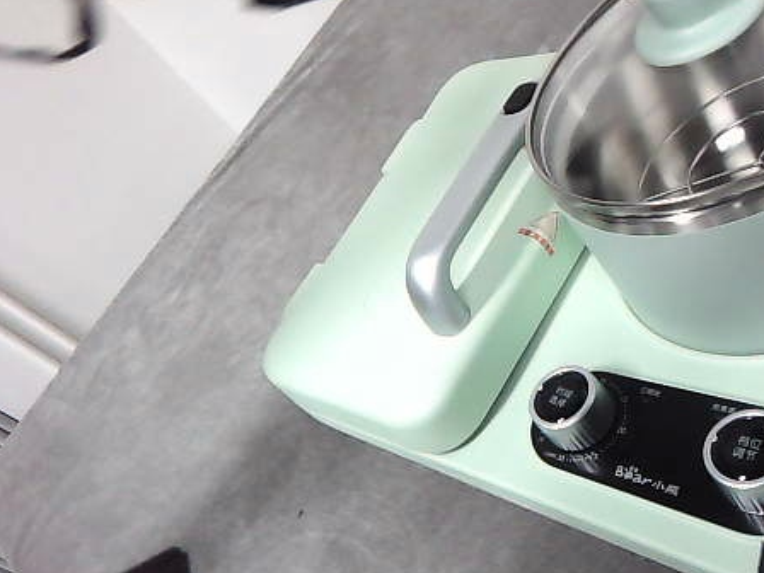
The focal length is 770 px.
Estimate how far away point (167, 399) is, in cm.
66.7
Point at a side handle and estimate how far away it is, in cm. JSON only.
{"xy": [437, 302], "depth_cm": 35.8}
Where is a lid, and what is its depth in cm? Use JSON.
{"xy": [681, 111], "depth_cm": 32.8}
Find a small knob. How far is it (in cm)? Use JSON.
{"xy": [573, 410], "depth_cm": 32.3}
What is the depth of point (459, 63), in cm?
70.8
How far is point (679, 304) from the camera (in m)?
0.30
